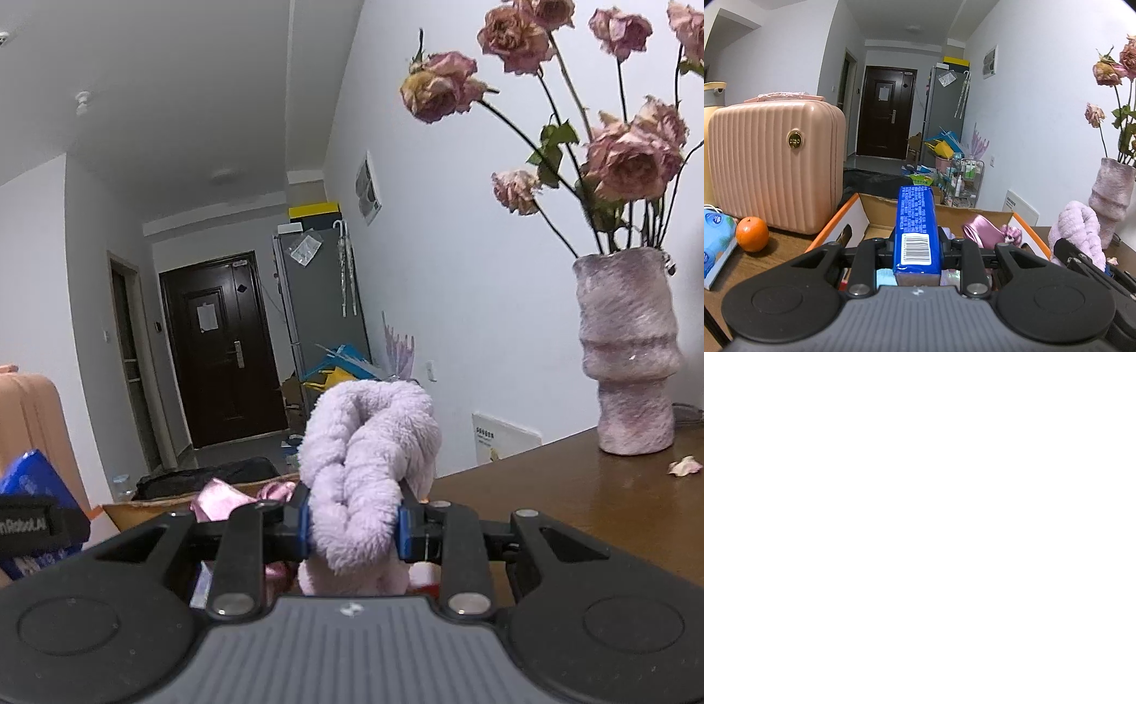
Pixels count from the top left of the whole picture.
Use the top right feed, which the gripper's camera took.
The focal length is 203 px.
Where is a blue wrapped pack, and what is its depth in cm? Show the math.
Position in the image: (915, 225)
Endpoints: (894, 229), (938, 230)
Size in pixels = √((938 − 894)² + (230 − 229)²) = 44 px
Actual size ≈ 2.5 cm
Distance = focal length × actual size / size in pixels = 203 × 2.5 / 44 = 11.5 cm
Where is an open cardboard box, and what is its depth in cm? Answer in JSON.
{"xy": [863, 213], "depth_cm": 38.3}
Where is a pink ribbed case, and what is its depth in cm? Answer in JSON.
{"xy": [777, 165], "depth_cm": 26.9}
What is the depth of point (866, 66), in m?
4.01
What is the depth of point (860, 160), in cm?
426.3
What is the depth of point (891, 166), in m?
4.07
